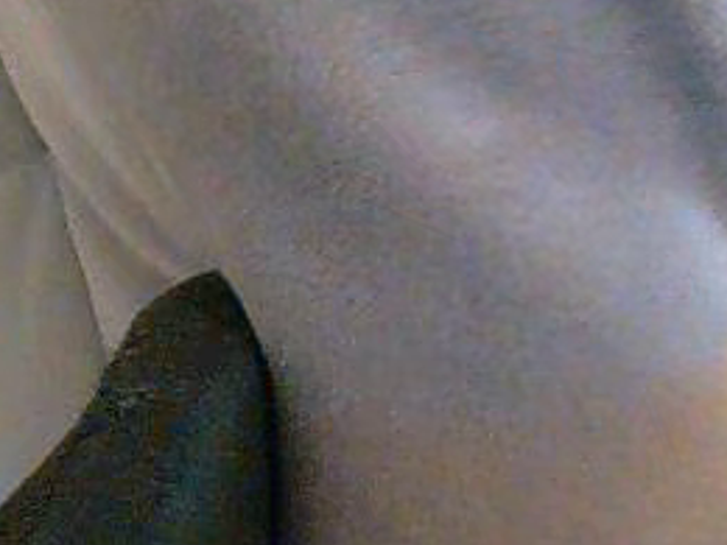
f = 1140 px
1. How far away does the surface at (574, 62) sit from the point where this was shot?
7.2 centimetres.
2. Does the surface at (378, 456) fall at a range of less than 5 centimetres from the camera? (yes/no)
No.
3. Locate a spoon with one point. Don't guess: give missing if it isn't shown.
missing
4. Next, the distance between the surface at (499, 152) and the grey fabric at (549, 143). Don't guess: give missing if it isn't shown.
0.3 centimetres.
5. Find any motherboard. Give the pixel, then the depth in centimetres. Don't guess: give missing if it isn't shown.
missing
